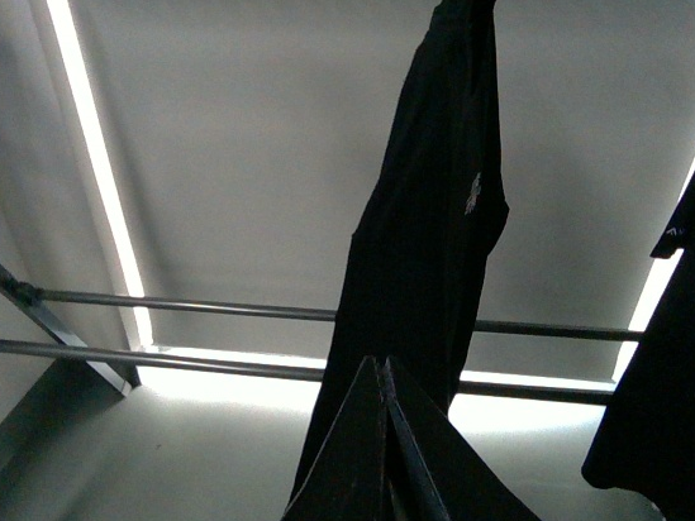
closer to viewer the surface at column 395, row 383 vs the surface at column 646, row 355: the surface at column 395, row 383
the surface at column 327, row 503 → the surface at column 456, row 474 length: 0.02 m
the surface at column 456, row 474 range from camera: 0.07 m
camera range to the surface at column 320, row 455: 0.07 m
